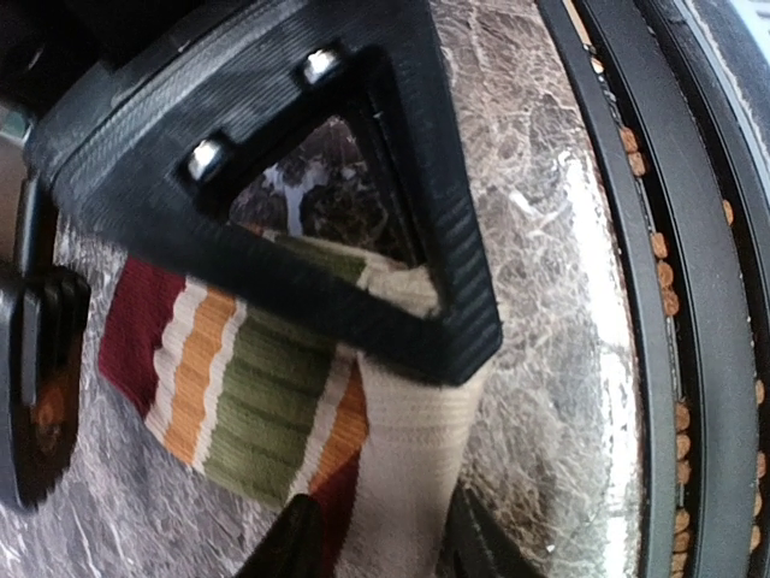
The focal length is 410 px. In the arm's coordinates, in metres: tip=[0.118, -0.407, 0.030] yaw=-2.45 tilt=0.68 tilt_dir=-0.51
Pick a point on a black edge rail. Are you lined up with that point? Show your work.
Black edge rail: pixel (656, 370)
Where the gripper would land, going straight down: (383, 505)
Offset right in the image ~ 0.073 m
Offset up in the image ~ 0.029 m
Image right, in the arm's axes = (cos(yaw), sin(yaw)) = (cos(-2.45), sin(-2.45)) = (-0.770, -0.638)
Image up, in the arm's axes = (-sin(yaw), cos(yaw)) = (0.638, -0.770)
Move = offset right * image right + offset up * image up = 0.073 * (-0.770, -0.638) + 0.029 * (0.638, -0.770) = (-0.038, -0.069) m
Target = tip + move = (0.118, -0.407) + (-0.038, -0.069) = (0.080, -0.476) m
Length of the move = sqrt((-0.038)**2 + (-0.069)**2) = 0.079 m
Lined up (within 0.02 m)? 0.079 >= 0.02, so no
